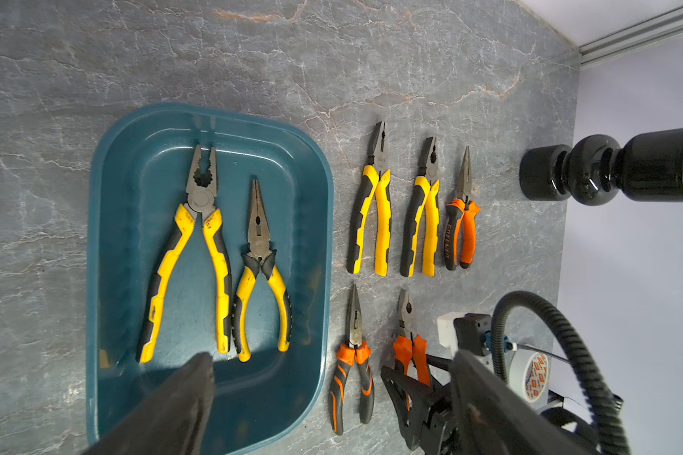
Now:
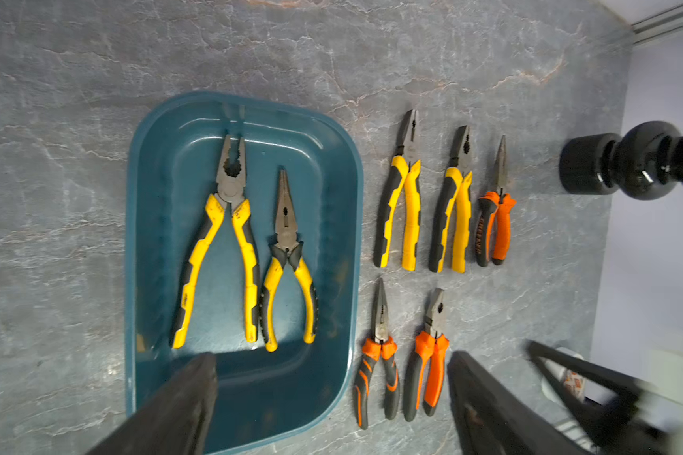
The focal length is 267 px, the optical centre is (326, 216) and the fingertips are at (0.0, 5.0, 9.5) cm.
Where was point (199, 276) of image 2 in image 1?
[168, 288]
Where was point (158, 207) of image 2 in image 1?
[125, 218]
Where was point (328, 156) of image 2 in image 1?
[300, 166]
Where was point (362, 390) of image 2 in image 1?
[337, 395]
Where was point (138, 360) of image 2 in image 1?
[100, 377]
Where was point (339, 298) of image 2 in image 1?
[313, 305]
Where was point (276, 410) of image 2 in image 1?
[249, 421]
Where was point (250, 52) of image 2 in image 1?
[221, 64]
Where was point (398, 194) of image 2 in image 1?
[369, 202]
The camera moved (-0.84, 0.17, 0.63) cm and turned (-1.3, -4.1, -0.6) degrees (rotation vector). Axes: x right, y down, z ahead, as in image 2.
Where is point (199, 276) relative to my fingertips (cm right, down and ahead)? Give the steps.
Same point in image 1: (168, 288)
Lens distortion: small
With the camera's turn undone = (168, 288) rotated by (1.3, 4.1, 0.6) degrees = (193, 277)
Shift in x = 193 - 199 = -6 px, too small to triangulate
Estimated depth ~ 24.0 cm
Right of the camera ~ -11.5 cm
Down from the camera ~ 5.1 cm
From the fingertips = (right, down, depth) - fingertips = (-11.5, 5.1, 24.0) - (0.0, 5.0, 9.5) = (-11.5, 0.1, 14.5) cm
If I closed now, would that point be between the fingertips? no
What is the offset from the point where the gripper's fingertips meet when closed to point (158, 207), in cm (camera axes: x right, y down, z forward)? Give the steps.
Same point in image 1: (125, 218)
Lens distortion: small
With the camera's turn undone = (125, 218) rotated by (1.3, 4.1, 0.6) degrees = (153, 210)
Shift in x = 153 - 158 = -5 px, too small to triangulate
Estimated depth ~ 20.9 cm
Right of the camera = (x - centre x) * depth / focal length = (158 - 326) * 20.9 / 267 = -13.2 cm
Down from the camera = (y - centre y) * depth / focal length = (207 - 216) * 20.9 / 267 = -0.7 cm
From the fingertips = (right, down, depth) - fingertips = (-13.2, -0.7, 20.9) - (0.0, 5.0, 9.5) = (-13.2, -5.7, 11.4) cm
If I closed now, would that point be between the fingertips? no
